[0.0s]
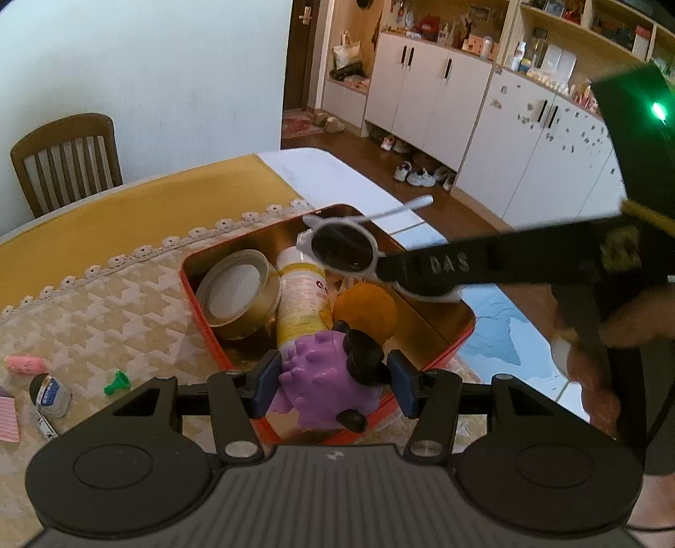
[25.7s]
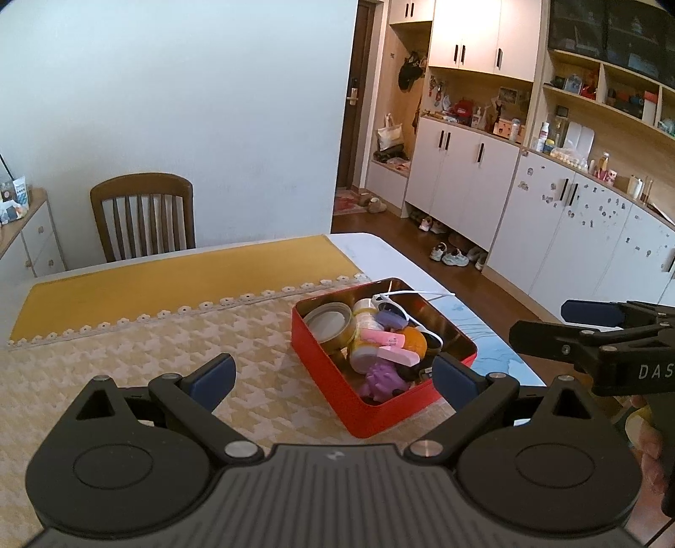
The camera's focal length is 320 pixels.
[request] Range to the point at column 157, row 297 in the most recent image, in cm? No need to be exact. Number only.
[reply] 47
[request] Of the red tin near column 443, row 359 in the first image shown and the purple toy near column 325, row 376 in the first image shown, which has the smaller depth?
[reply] purple toy
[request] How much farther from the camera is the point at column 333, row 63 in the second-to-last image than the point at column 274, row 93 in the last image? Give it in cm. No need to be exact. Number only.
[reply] 137
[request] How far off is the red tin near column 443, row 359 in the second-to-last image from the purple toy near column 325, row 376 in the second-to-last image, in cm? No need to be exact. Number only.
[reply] 12
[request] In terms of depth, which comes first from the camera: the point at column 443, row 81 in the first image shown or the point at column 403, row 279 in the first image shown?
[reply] point at column 403, row 279 in the first image shown
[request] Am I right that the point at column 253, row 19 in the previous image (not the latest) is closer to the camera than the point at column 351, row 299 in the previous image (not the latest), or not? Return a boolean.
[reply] False
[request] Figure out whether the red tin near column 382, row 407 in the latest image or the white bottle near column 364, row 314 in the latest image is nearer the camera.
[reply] red tin
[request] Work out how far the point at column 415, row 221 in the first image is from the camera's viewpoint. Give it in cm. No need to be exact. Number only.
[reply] 44
